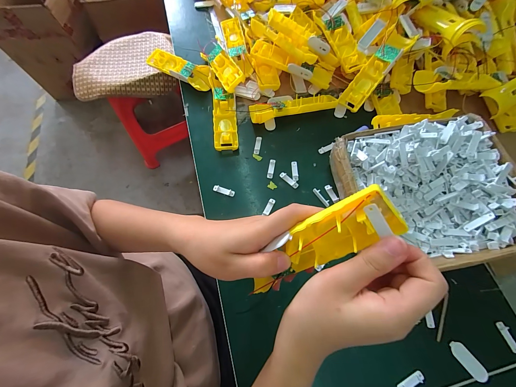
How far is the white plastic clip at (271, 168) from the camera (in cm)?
42.0
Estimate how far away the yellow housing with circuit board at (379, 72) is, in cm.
43.7
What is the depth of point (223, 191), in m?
0.402
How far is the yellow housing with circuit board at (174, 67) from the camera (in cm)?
49.2
